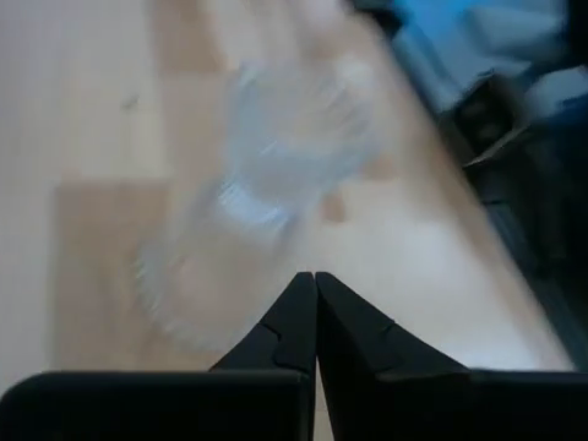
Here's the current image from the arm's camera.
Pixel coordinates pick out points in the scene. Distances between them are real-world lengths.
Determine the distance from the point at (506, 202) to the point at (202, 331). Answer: about 19.9 cm
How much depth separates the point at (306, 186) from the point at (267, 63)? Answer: about 5.8 cm
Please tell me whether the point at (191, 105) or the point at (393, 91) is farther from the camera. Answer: the point at (393, 91)
